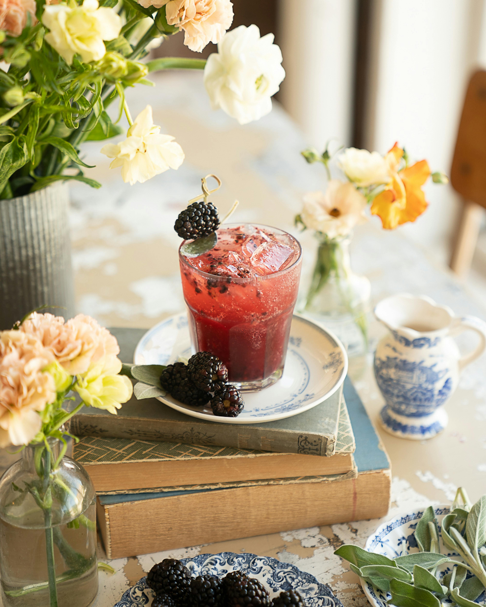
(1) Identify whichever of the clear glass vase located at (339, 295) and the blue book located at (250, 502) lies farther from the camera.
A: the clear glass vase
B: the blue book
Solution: A
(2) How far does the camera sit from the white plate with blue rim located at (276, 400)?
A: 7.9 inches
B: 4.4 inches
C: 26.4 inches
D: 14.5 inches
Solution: C
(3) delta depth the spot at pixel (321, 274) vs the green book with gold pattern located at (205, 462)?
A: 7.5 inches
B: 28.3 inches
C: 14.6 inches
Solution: A
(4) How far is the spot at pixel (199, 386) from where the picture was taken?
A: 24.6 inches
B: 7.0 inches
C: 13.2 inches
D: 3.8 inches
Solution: A
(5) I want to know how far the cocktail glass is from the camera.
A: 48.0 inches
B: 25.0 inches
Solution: B
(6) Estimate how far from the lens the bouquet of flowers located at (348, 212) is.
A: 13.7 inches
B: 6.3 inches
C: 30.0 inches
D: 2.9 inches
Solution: C
